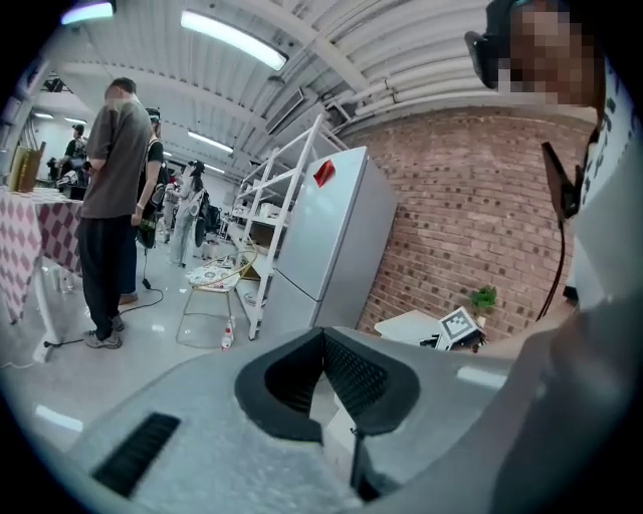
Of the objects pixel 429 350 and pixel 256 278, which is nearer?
pixel 429 350

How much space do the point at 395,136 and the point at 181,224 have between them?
9.827 ft

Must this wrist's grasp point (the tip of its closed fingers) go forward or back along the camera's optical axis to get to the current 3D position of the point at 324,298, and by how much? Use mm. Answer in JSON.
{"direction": "forward", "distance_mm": 663}

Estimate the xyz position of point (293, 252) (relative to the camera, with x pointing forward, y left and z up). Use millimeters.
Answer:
(954, 173, 0)

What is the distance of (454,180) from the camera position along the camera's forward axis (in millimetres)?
822

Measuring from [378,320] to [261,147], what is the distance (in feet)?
13.976

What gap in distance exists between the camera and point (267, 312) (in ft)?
3.490

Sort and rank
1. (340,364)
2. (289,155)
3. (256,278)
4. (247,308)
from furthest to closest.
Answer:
(256,278) → (289,155) → (247,308) → (340,364)

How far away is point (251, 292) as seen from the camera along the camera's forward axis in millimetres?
1505

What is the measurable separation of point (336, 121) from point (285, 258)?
6.335ft

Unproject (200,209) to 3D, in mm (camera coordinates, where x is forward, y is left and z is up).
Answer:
(1903, 1826, 655)

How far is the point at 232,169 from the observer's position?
13.943 feet

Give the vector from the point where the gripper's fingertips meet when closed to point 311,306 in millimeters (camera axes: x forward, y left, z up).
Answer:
(639, 55, -224)

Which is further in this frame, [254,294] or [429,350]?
[254,294]

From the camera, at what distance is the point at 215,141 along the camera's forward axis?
2.733 meters

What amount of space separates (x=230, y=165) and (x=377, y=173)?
528.0 centimetres

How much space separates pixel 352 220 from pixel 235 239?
2.186m

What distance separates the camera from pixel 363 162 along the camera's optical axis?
2.324ft

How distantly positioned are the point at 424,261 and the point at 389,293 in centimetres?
34.3

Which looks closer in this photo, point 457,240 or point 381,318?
point 457,240

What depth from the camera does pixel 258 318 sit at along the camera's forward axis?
1146 millimetres

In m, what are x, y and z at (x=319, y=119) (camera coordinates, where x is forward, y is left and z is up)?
(1.039, 0.010, 1.117)

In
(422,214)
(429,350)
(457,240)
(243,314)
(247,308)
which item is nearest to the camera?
(429,350)

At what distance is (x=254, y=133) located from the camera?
2653 millimetres

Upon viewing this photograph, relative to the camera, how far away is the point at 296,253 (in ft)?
3.046

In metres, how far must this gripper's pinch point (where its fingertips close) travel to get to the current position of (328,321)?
0.829

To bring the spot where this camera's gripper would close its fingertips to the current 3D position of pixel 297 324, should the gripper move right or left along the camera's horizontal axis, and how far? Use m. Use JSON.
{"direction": "left", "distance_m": 0.139}
